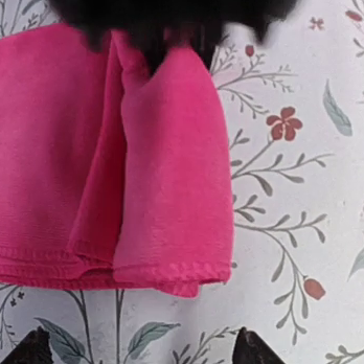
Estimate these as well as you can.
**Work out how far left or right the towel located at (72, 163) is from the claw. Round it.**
left 4cm

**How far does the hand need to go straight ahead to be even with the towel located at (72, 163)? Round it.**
10cm

